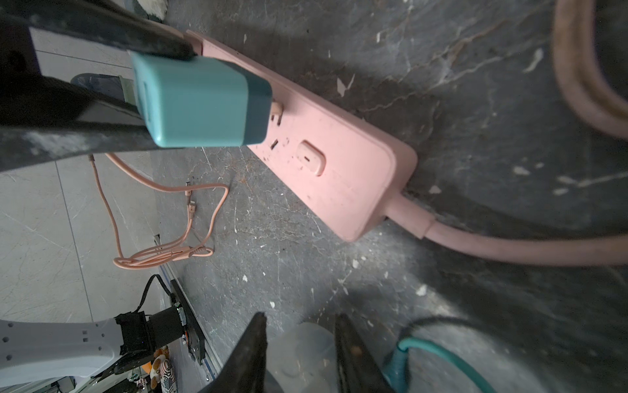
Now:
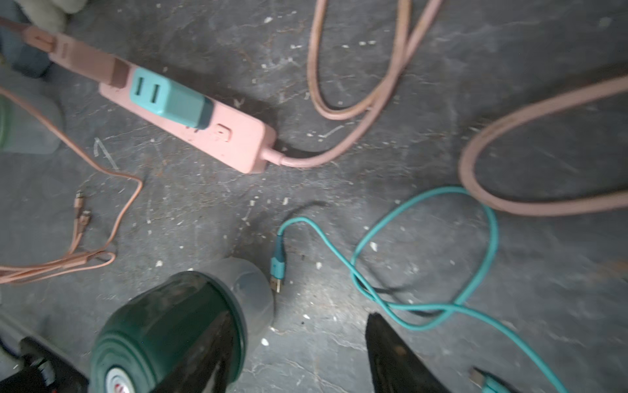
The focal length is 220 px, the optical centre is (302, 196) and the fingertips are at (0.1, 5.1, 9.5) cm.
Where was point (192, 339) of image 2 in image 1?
out of view
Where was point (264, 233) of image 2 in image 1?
[371, 319]
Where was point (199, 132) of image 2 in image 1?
[275, 149]
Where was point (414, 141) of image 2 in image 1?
out of view
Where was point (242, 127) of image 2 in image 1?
[345, 154]
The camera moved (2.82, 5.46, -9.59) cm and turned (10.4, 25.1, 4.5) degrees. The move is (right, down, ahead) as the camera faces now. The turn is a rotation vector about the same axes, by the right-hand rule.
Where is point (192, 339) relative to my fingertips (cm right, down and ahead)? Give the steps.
Same point in image 1: out of view, so can't triangulate
Depth by eye ≈ 13.6 cm
Right of the camera ≈ -6.8 cm
Down from the camera ≈ 8.2 cm
Offset = (right, down, depth) - fingertips = (-6.8, 8.2, 13.6) - (0.1, 5.1, 9.5) = (-6.9, 3.1, 4.1) cm
Between the fingers? no
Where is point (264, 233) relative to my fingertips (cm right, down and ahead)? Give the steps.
Same point in image 1: (371, 319)
Lens distortion: small
Corrected for the turn = (371, 319) rotated by (-10.4, -25.1, -4.5) degrees = (286, 367)
Parallax in y = 367 - 233 = 134 px
Pixels from centre = 367 - 196 = 171 px
Depth = (focal length · move down - pixels from centre · move ahead) / parallax = (220 · 5.46 - 171 · (-9.59)) / 134 = (1201.2 - (-1639.89)) / 134 = 2841.09 / 134 = 21.2 cm
Right of the camera ≈ -3.7 cm
Down from the camera ≈ 3.3 cm
Offset = (right, down, depth) - fingertips = (-3.7, 3.3, 21.2) - (0.1, 5.1, 9.5) = (-3.8, -1.8, 11.7) cm
Between the fingers? no
